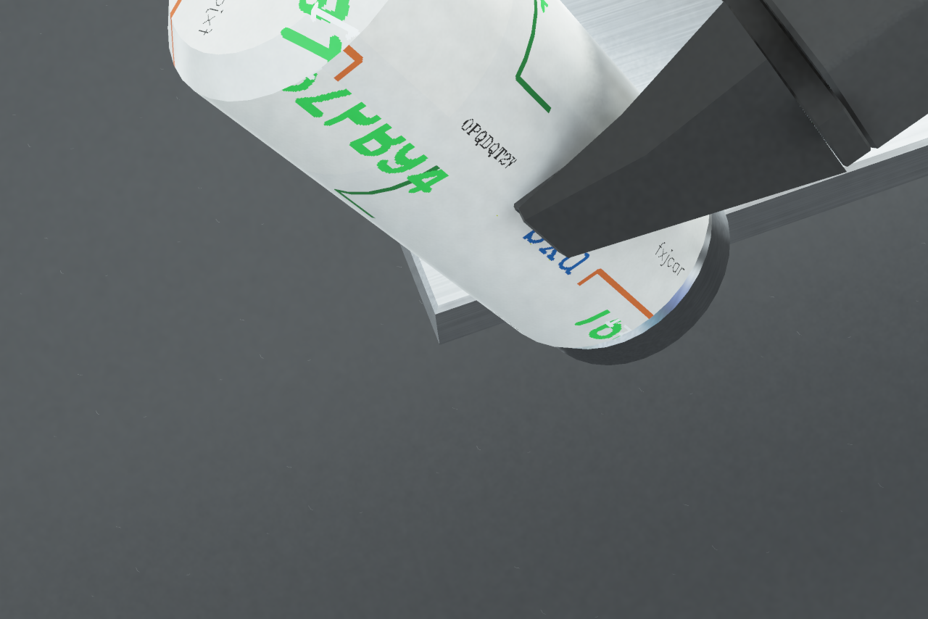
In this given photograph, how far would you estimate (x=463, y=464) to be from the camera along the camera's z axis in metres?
1.192

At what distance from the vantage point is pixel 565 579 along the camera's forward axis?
1141 mm

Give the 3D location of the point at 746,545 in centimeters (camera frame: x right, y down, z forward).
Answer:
(24.0, 20.1, 114.7)

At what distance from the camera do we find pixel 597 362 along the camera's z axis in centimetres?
33.9

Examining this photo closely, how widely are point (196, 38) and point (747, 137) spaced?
0.339 ft

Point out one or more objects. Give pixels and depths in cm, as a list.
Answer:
- jar (457, 148): 25.5 cm

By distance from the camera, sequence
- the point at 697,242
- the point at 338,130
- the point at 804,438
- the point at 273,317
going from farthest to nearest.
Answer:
1. the point at 273,317
2. the point at 804,438
3. the point at 697,242
4. the point at 338,130

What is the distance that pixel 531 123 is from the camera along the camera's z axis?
0.261m

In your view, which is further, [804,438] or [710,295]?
[804,438]

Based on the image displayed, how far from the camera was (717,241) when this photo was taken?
1.074 ft

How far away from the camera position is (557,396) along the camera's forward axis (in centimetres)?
121.7

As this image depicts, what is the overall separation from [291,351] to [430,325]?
0.131 m

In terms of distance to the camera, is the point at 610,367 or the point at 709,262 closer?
the point at 709,262

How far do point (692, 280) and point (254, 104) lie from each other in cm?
12.7

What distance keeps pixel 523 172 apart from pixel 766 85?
51 millimetres

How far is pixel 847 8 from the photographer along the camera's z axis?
0.781ft

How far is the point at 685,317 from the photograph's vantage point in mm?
327

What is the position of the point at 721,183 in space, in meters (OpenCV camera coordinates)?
(0.050, -0.025, 0.263)
